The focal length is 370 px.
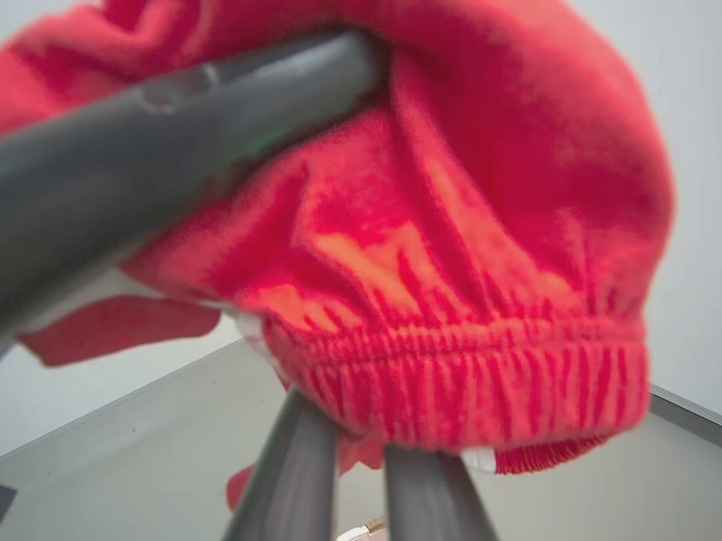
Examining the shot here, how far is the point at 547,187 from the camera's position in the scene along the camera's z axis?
0.231ft

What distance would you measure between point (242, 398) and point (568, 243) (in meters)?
0.809

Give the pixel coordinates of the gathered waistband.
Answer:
(468, 376)

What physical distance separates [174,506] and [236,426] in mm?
164

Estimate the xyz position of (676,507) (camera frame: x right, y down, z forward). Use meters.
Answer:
(0.496, 0.373, 0.574)

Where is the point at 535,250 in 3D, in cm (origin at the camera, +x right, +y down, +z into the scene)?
(3.4, -0.4, 7.3)

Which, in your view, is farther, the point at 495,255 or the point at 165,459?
the point at 165,459

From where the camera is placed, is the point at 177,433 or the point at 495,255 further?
the point at 177,433

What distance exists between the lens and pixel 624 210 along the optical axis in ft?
0.229

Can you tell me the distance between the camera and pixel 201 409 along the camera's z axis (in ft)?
2.465

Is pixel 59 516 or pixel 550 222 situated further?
pixel 59 516

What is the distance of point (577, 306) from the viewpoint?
7.0cm

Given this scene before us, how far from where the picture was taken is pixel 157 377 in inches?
31.28

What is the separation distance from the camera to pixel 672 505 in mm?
578

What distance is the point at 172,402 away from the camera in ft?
2.510

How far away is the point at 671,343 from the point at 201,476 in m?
0.840

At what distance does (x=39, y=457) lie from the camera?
64.9cm

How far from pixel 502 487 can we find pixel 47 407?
817 millimetres
